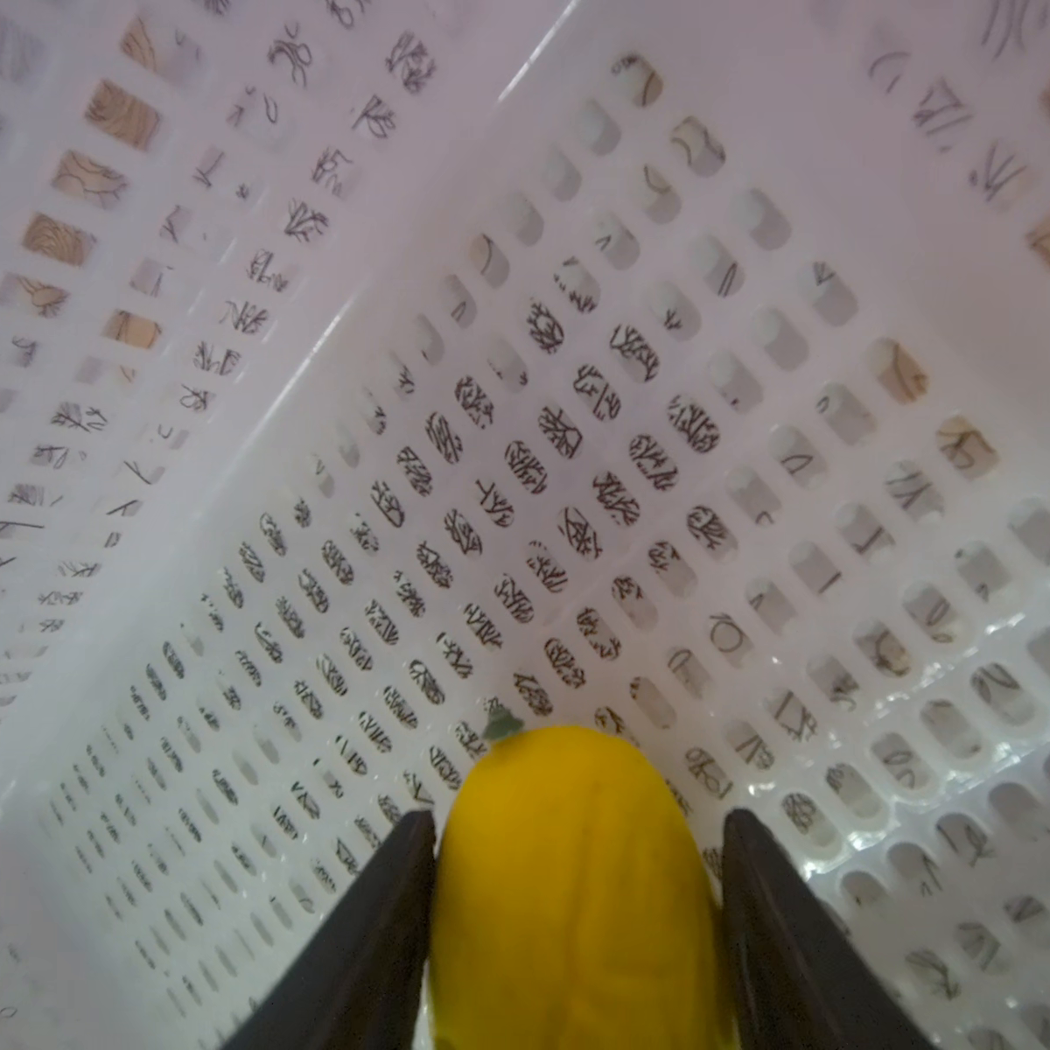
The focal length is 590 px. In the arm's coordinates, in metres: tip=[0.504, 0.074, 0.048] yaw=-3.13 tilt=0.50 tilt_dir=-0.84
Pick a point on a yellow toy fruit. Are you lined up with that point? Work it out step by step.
Yellow toy fruit: pixel (572, 908)
Where the gripper would land: (573, 846)
Gap right in the image ~ 0.005 m
Gap up in the image ~ 0.001 m
Image right, in the arm's axes = (cos(yaw), sin(yaw)) = (cos(-3.13), sin(-3.13)) = (-1.000, -0.012)
Image up, in the arm's axes = (-sin(yaw), cos(yaw)) = (0.012, -1.000)
Move = gap right * image right + gap up * image up = 0.005 * (-1.000, -0.012) + 0.001 * (0.012, -1.000) = (-0.005, -0.001) m
Goal = tip + move = (0.504, 0.074) + (-0.005, -0.001) = (0.499, 0.073) m
Distance to move = sqrt((-0.005)**2 + (-0.001)**2) = 0.005 m
Lined up (within 0.02 m)? 0.005 < 0.02, so yes
